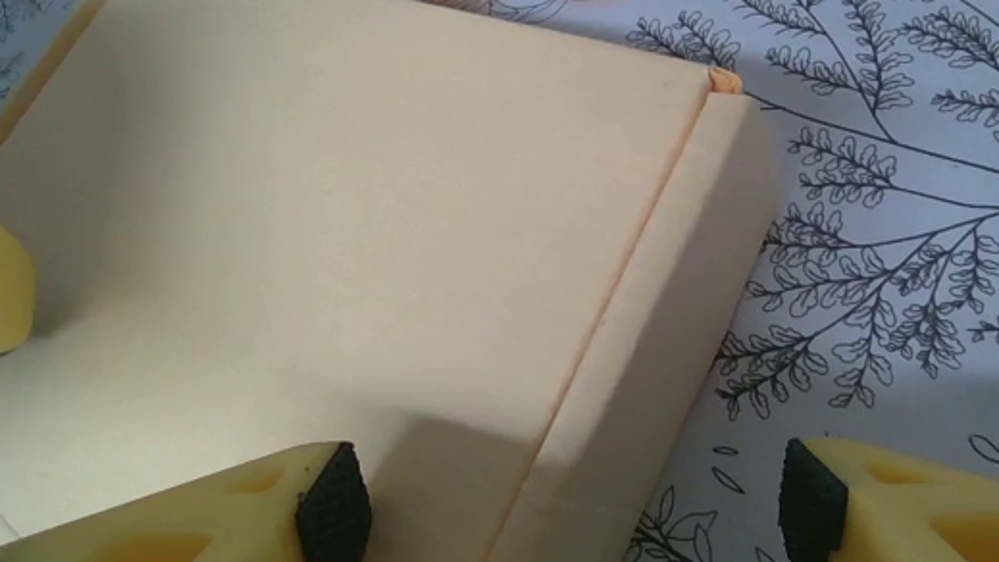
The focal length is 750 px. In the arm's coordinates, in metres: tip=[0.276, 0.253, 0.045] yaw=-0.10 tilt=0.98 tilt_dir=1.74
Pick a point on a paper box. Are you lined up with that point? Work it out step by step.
Paper box: at (318, 210)
Going straight down, the gripper lands at: (575, 476)
Error right in the picture ≈ -0.038 m
Error up in the picture ≈ 0.040 m
Picture right, in the arm's axes = (cos(yaw), sin(yaw)) = (cos(-0.10), sin(-0.10)) = (0.995, -0.100)
Picture up, in the arm's axes = (-sin(yaw), cos(yaw)) = (0.100, 0.995)
Move = error right * picture right + error up * picture up = -0.038 * (0.995, -0.100) + 0.040 * (0.100, 0.995) = (-0.034, 0.044) m
Goal = tip + move = (0.276, 0.253) + (-0.034, 0.044) = (0.242, 0.297) m
Distance to move = sqrt((-0.034)^2 + 0.044^2) = 0.056 m
Lined up (within 0.02 m)? 0.056 >= 0.02, so no
